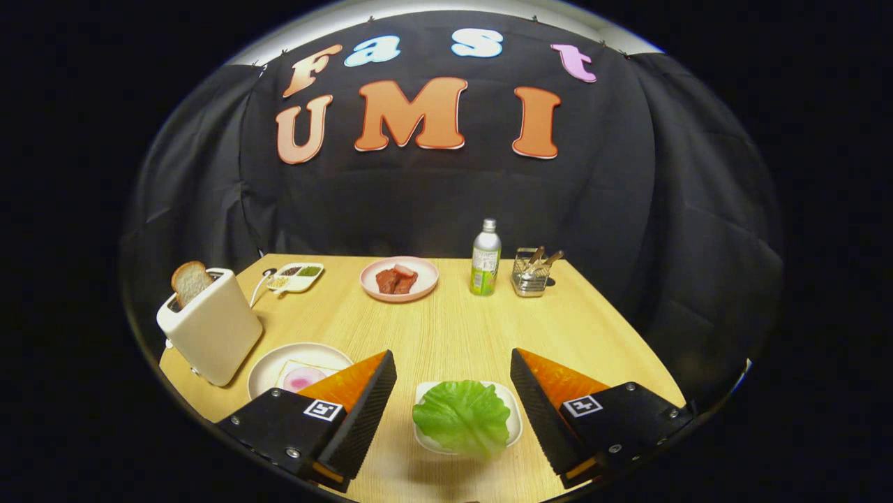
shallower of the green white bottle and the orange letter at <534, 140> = The green white bottle
